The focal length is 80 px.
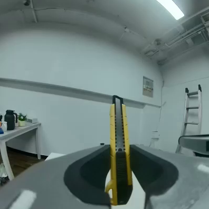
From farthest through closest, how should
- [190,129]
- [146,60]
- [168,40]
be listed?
[146,60] > [168,40] > [190,129]

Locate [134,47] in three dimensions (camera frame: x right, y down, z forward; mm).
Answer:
(834, -1707, 1935)

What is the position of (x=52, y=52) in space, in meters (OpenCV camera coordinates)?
(-1.134, -1.077, 1.387)

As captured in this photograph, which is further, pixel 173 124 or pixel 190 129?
pixel 173 124

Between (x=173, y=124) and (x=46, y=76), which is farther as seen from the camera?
(x=173, y=124)

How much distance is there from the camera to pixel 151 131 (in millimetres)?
1970

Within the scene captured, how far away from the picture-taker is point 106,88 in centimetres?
166.1

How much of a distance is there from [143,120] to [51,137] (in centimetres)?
219.4

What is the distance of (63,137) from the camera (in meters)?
1.468

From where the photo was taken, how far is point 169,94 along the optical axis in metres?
1.844

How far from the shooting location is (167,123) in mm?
1780

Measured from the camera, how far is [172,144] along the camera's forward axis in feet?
4.860

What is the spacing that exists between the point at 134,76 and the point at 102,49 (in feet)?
3.400

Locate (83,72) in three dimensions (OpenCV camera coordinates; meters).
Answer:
(-0.441, -0.649, 1.550)

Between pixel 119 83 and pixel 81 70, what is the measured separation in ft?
2.811

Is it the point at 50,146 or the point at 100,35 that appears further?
the point at 100,35

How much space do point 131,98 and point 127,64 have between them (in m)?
0.884

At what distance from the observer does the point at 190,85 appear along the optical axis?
4.173ft

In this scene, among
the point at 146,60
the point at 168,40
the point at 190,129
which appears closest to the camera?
the point at 190,129

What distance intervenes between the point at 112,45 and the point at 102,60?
576 millimetres

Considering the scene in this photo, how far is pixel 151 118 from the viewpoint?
6.538 ft

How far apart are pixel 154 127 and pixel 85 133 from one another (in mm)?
1896

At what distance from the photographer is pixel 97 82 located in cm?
161.8
